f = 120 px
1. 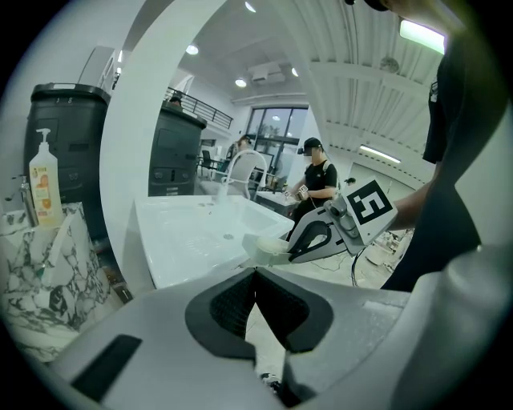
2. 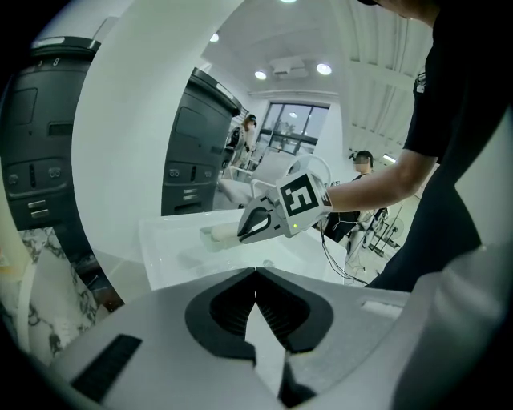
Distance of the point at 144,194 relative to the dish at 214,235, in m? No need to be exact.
0.2
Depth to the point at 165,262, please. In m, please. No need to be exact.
0.2
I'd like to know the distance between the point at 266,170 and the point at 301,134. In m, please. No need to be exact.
5.1
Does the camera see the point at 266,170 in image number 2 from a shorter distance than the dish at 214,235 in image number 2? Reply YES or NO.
NO
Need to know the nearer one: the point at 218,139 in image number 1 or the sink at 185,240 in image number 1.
sink at 185,240 in image number 1
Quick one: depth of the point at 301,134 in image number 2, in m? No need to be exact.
5.0
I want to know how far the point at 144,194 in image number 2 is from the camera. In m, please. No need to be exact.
0.2
